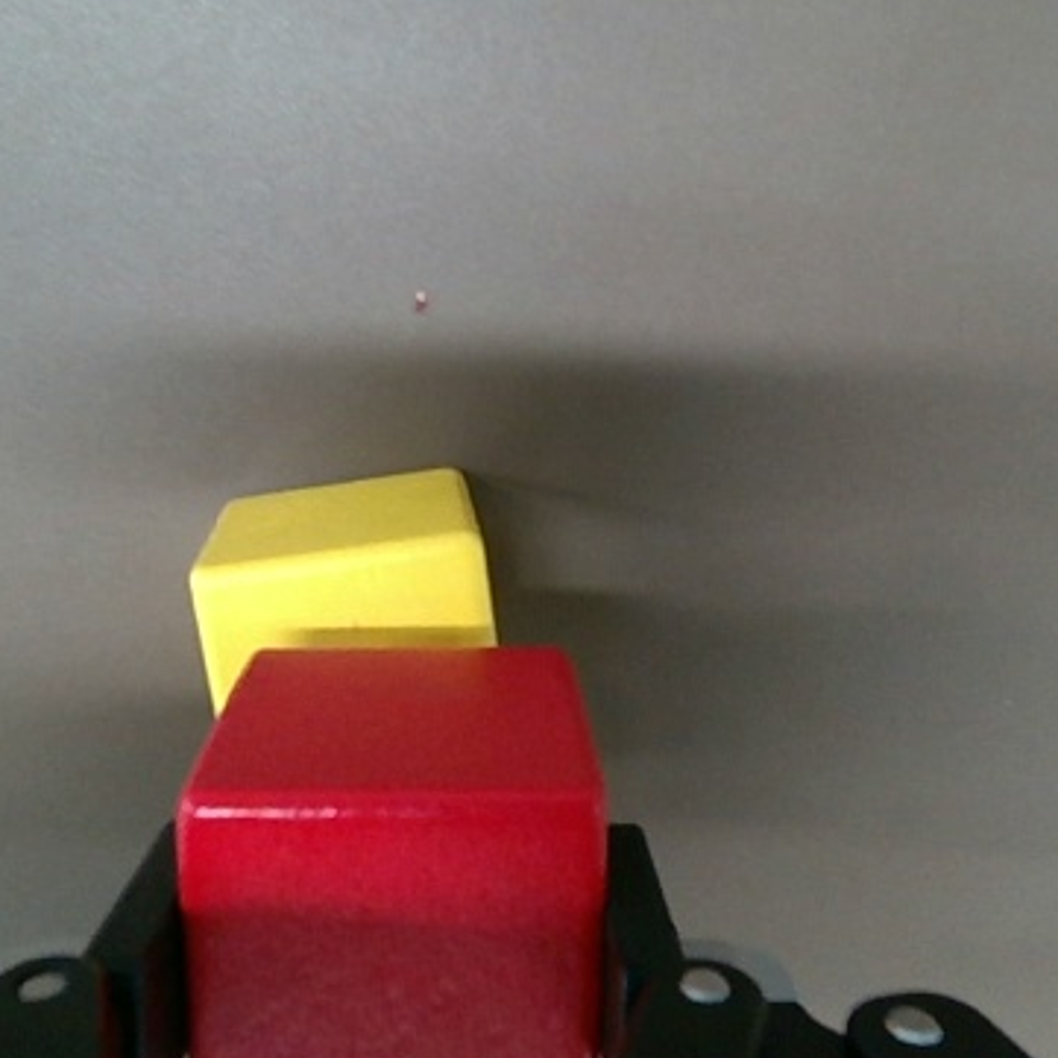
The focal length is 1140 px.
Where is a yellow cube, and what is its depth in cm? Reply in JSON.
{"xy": [347, 572], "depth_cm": 18.9}
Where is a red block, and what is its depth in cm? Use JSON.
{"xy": [394, 868], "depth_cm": 13.8}
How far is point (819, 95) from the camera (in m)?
0.236
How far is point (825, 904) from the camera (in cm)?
27.9
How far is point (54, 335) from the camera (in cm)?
23.3
